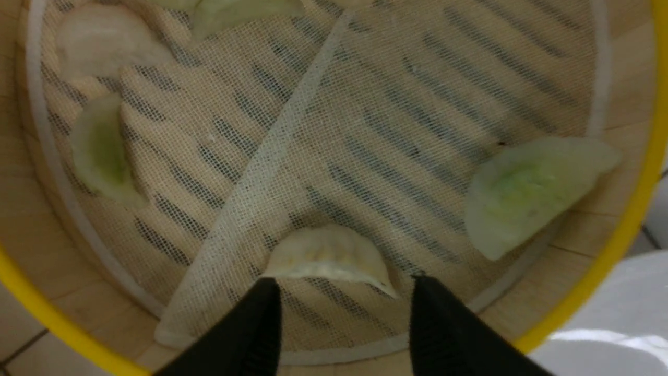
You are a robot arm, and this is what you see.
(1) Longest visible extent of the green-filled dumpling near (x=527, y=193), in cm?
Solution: 5.6
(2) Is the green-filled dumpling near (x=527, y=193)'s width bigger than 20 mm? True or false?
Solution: true
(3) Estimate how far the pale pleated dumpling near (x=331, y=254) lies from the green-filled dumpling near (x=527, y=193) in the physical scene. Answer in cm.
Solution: 7.7
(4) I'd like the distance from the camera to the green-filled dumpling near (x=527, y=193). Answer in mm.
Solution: 176
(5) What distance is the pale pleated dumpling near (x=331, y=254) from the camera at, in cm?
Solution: 18.2
